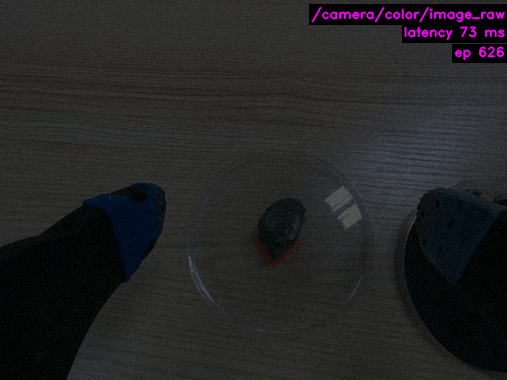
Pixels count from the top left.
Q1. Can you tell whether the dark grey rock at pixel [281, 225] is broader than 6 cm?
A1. Nope

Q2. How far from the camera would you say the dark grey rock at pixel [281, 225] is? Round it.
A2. About 15 cm

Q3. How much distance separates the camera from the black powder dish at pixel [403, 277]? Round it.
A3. About 15 cm

